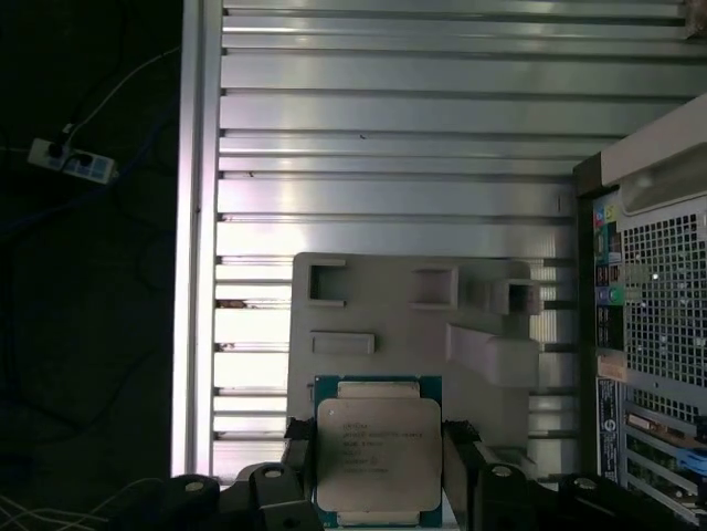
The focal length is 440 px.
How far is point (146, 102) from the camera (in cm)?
123.7
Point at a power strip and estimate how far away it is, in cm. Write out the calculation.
Location: (99, 172)
Opposite edges: (31, 150), (116, 173)
Span in pixels = sqrt((116 - 31)^2 + (173 - 150)^2) = 88 px
Real span: about 24.0 cm
Distance from the camera = focal length * real span / span in pixels = 440 * 24.0 / 88 = 120.0 cm
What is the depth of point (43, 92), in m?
1.236
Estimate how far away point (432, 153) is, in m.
0.411
